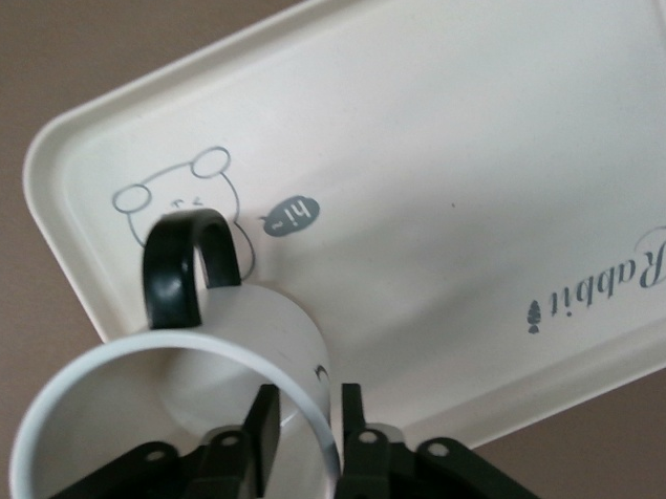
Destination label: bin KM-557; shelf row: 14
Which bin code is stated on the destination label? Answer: The stated bin code is KM-557.
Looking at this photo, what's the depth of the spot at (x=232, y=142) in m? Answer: 0.193
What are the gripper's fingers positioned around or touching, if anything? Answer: The rim of the white mug
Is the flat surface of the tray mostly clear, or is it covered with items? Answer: The visible surface of the tray is mostly clear.
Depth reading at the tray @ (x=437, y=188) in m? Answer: 0.197
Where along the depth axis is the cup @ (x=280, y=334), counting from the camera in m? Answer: 0.145
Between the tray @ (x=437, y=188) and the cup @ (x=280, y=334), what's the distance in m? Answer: 0.106
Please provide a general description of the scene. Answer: A white mug with a black handle appears in the lower left, with the black fingers of a gripper at its rim. Beside and beyond it is a pale tray decorated with a simple cartoon animal, a speech bubble and some lettering. The surface beneath is a plain brown.
